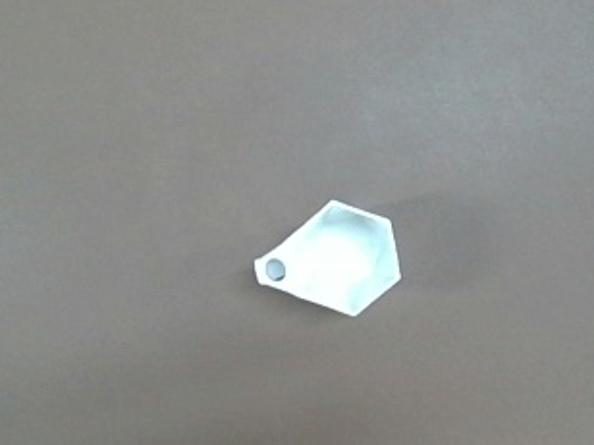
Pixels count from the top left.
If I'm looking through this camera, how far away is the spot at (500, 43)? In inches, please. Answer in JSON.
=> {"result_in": 24.5}
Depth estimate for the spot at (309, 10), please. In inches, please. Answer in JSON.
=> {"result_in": 25.2}
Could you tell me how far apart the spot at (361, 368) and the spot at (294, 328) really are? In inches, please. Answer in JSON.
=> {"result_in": 2.7}
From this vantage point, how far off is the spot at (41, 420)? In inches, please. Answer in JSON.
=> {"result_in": 27.1}
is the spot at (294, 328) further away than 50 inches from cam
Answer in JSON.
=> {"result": false}
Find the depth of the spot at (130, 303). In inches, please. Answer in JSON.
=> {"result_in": 26.5}
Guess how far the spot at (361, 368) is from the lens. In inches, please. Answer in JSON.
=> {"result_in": 25.6}
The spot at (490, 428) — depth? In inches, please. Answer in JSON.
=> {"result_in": 25.2}
